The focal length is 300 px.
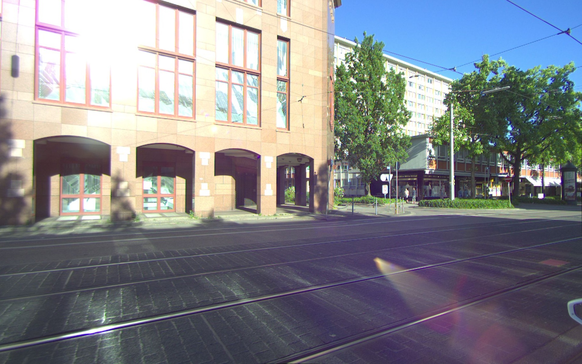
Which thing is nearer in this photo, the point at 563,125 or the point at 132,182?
the point at 132,182

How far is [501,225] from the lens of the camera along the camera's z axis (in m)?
11.0

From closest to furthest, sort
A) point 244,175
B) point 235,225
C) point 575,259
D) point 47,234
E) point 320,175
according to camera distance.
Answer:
point 575,259
point 47,234
point 235,225
point 320,175
point 244,175

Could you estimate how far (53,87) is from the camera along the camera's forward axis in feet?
41.5

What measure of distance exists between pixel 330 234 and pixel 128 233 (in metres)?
6.20

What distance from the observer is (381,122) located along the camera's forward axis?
3682 cm

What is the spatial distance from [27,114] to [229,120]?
331 inches

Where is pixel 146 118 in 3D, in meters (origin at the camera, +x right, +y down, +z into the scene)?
(-7.01, -3.03, 14.25)

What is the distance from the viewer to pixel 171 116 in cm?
1477

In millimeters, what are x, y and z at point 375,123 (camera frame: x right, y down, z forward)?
(9813, -7005, 35688)

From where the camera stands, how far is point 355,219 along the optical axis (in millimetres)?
14400

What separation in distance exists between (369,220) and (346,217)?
1.85m

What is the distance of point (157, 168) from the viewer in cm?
1749

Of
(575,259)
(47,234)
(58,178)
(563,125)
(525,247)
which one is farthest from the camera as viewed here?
(563,125)

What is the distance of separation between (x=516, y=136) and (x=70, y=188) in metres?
46.6

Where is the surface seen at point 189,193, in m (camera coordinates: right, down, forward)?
(-6.32, 0.52, 18.14)

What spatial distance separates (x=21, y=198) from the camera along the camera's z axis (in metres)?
11.9

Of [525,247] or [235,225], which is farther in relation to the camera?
[235,225]

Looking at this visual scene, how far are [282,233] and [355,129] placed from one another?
2807cm

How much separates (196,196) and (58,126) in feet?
20.9

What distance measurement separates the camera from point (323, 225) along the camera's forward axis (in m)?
11.5

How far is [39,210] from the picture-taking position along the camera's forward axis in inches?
572

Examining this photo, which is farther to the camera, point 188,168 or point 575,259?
point 188,168
